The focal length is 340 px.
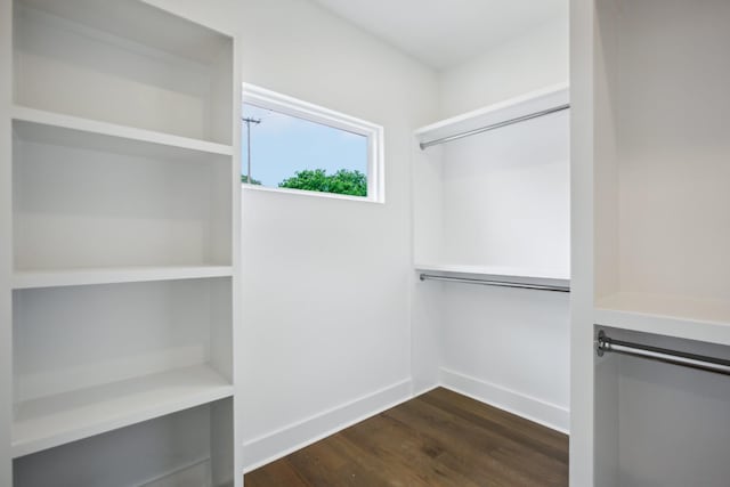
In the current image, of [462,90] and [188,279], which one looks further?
[462,90]

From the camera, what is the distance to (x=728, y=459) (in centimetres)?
107

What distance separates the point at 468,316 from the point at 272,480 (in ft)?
5.53

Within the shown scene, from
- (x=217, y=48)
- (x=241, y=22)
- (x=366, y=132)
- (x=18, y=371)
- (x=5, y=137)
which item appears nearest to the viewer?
(x=5, y=137)

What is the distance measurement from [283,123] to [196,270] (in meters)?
1.10

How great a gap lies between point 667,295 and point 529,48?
1.85 meters

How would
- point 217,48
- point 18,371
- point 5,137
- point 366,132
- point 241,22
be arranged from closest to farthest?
point 5,137 < point 18,371 < point 217,48 < point 241,22 < point 366,132

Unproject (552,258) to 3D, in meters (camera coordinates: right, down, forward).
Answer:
(1.20, 0.09, 2.16)

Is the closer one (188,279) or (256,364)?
(188,279)

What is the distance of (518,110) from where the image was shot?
2.03 m

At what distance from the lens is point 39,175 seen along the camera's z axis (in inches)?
46.3

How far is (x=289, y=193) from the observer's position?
1879mm

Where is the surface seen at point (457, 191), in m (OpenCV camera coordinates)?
(0.74, -0.42, 2.67)

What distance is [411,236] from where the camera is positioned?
2.56 m

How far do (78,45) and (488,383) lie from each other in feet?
9.54

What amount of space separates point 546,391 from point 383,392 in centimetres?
106

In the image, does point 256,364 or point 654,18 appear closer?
point 654,18

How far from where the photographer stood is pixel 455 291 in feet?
8.78

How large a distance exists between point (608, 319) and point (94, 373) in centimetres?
179

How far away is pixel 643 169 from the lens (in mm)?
1214

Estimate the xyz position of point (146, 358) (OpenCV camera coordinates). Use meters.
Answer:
(-0.89, 0.47, 1.37)

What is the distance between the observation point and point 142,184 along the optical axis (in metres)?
1.37

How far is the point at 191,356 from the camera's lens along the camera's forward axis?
148 cm
